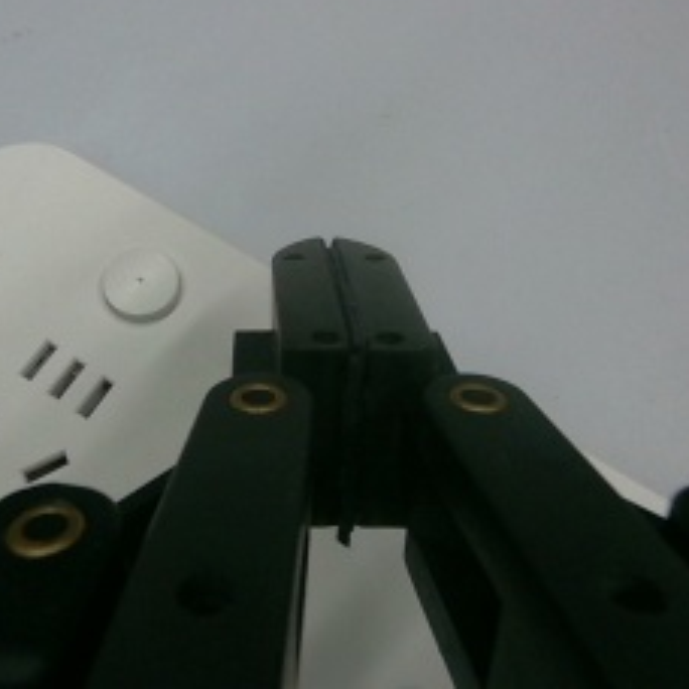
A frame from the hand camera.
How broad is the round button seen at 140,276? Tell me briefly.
1.5 centimetres wide.
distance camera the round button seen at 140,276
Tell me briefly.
Maybe 12.5 centimetres.
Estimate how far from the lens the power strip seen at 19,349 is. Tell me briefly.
The power strip seen at 19,349 sits about 12.0 centimetres away.
